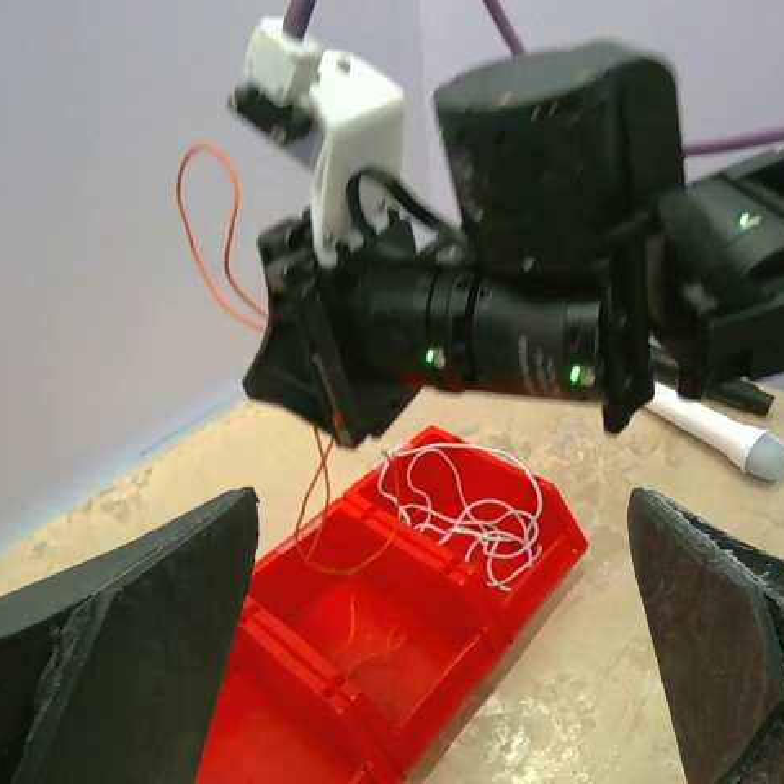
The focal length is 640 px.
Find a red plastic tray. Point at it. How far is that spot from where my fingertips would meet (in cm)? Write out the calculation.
Where the fingertips would meet: pixel (440, 502), depth ≈ 14.8 cm
Red plastic tray: pixel (427, 613), depth ≈ 51.9 cm
Forward = object depth − fingertip depth = 51.9 − 14.8 = 37.1 cm
Right of the fingertips ≈ -3.2 cm
Down from the fingertips ≈ 15.2 cm
Distance = √(forward² + right² + down²) = √(37.1² + (-3.2)² + 15.2²) = 40.2 cm
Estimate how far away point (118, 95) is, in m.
0.589
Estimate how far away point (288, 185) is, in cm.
77.5
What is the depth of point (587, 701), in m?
0.479
